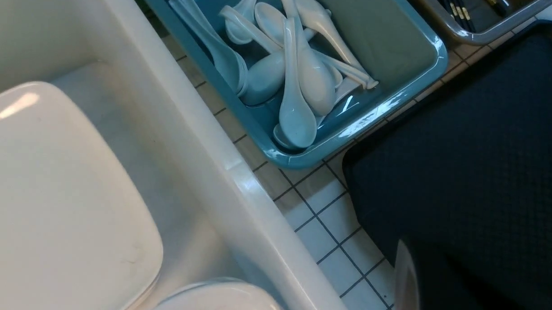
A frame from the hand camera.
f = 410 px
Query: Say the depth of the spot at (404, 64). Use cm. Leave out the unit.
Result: 45.7
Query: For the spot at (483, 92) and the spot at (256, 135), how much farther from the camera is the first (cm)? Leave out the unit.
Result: 15.1
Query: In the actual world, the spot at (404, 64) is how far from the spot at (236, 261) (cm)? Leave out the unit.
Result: 28.1
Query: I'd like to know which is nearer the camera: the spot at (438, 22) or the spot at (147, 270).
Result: spot at (147, 270)
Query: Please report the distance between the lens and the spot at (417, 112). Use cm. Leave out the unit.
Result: 49.6
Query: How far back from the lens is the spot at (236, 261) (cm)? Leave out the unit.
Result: 40.4
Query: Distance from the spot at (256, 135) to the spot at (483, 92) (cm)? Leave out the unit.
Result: 32.4
